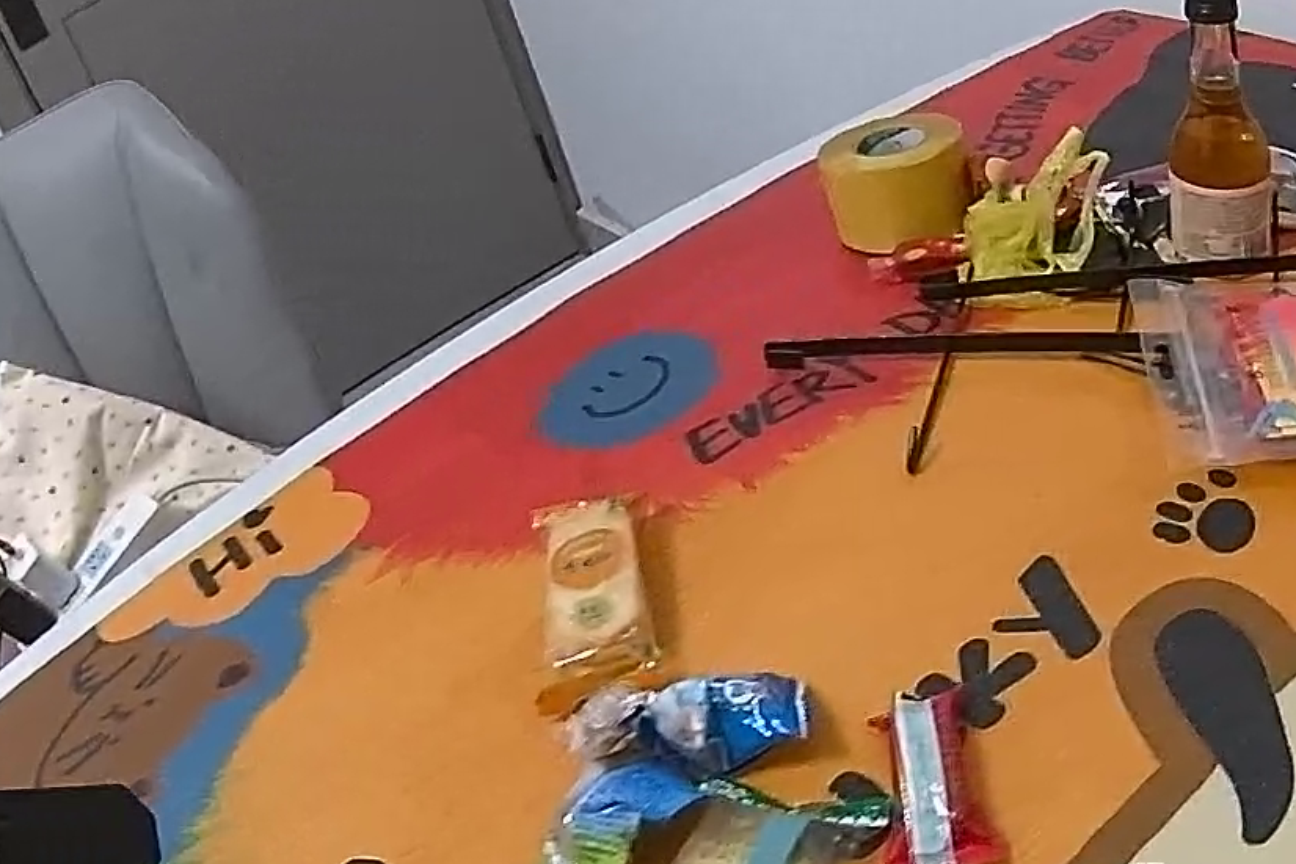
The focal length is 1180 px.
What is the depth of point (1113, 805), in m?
0.354
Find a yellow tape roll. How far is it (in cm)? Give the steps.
Pixel: (891, 176)
Endpoints: (828, 201), (968, 163)
Apparent size = sqrt((968 - 828)^2 + (201 - 163)^2) = 145 px
Physical size: about 7.7 cm
Depth = focal length * physical size / apparent size = 1180 * 7.7 / 145 = 62.7 cm
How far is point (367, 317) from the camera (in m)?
2.069
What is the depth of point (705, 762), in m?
0.384
